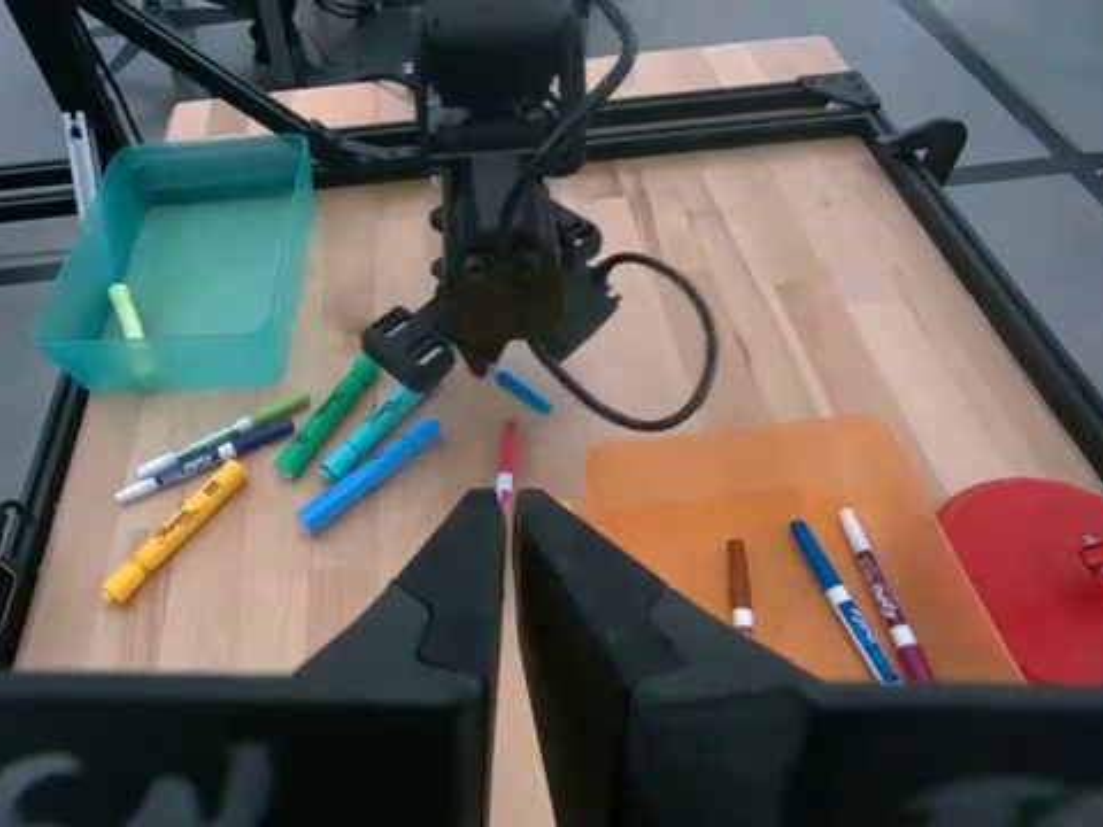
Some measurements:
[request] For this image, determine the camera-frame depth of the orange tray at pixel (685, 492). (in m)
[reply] 0.498 m
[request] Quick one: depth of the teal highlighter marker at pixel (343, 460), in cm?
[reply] 52.5 cm
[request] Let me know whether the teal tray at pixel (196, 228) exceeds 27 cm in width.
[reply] no
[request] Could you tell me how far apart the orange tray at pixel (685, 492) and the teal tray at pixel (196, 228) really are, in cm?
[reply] 51.3 cm
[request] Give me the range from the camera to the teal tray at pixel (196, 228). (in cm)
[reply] 72.2 cm
